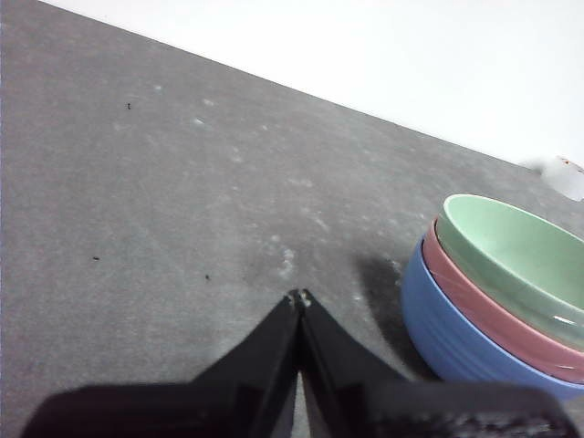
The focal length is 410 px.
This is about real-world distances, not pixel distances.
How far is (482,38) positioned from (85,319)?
2.781 feet

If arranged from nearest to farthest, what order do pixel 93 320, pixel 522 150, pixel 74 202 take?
pixel 93 320
pixel 74 202
pixel 522 150

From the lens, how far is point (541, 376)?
0.797 ft

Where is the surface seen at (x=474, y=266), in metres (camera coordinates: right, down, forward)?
(0.106, 0.029, 0.250)

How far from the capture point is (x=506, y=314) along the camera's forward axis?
0.236 meters

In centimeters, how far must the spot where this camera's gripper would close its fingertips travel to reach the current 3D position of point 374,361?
4.9

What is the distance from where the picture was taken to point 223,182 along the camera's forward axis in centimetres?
41.7

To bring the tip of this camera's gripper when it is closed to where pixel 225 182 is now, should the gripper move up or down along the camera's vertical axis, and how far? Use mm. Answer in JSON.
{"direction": "up", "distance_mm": 64}

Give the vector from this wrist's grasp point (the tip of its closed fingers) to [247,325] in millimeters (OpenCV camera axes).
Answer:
(-35, 45, 149)

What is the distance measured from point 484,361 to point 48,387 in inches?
9.40

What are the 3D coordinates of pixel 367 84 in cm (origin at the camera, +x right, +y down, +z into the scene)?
(13.3, -26.5, 81.3)

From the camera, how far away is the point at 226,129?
525 mm

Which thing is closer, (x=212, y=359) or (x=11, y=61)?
(x=212, y=359)

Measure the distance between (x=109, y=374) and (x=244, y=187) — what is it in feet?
0.795

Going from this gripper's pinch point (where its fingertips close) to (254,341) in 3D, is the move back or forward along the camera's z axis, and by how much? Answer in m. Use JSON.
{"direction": "back", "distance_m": 0.038}

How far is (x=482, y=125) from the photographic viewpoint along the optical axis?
938 mm

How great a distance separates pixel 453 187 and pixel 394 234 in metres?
0.284

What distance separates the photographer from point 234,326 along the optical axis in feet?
0.907

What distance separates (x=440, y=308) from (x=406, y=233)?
23.8cm

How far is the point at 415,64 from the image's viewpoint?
811 millimetres

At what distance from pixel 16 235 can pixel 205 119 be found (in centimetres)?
29.6

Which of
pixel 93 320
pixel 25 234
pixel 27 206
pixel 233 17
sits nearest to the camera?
pixel 93 320

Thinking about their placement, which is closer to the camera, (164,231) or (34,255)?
(34,255)

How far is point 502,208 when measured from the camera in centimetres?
34.4

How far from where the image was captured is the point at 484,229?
13.80 inches

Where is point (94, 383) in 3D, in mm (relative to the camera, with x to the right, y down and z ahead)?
(-104, 84, 212)

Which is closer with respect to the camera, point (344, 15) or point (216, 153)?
point (216, 153)
